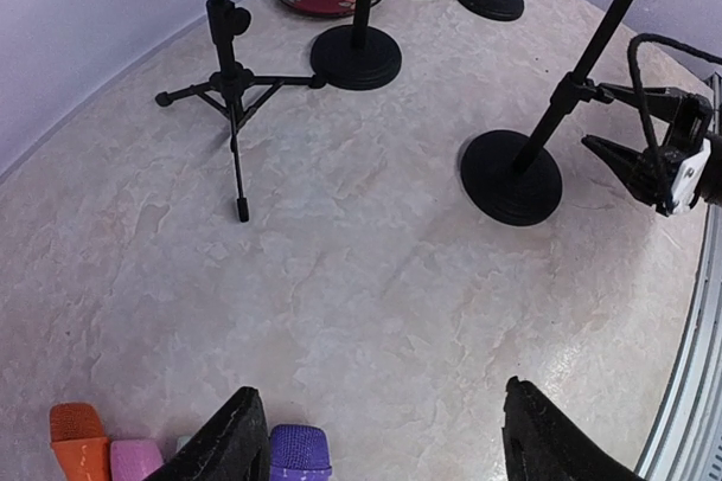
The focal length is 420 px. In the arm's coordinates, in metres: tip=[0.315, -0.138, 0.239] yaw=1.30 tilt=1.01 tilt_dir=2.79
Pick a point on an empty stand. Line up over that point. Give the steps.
Empty stand: at (512, 177)
Where the gripper would land: (351, 421)
Gap right in the image ≈ 0.158 m
Gap up in the image ≈ 0.222 m
Image right, in the arm's axes = (cos(yaw), sin(yaw)) = (cos(1.30), sin(1.30)) = (0.267, 0.964)
Image up, in the arm's axes = (-sin(yaw), cos(yaw)) = (-0.964, 0.267)
Move = gap right * image right + gap up * image up = 0.158 * (0.267, 0.964) + 0.222 * (-0.964, 0.267) = (-0.172, 0.212) m
Target = tip + move = (0.315, -0.138) + (-0.172, 0.212) = (0.143, 0.074) m
Length of the move = sqrt((-0.172)^2 + 0.212^2) = 0.273 m
Lined up to begin with (within 0.02 m)? 0.273 >= 0.02, so no
